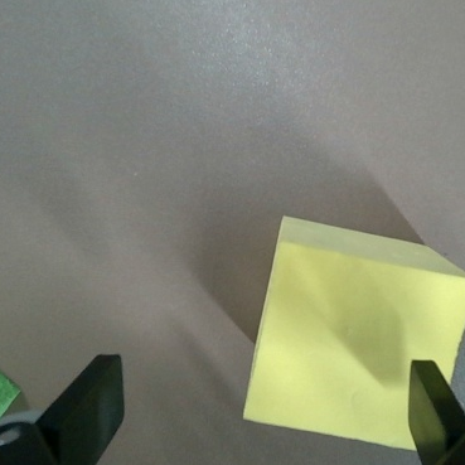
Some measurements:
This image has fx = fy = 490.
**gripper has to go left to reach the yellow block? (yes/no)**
No

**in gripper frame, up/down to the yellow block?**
The yellow block is 3 cm up.

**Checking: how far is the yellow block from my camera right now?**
I'd say 15 cm.

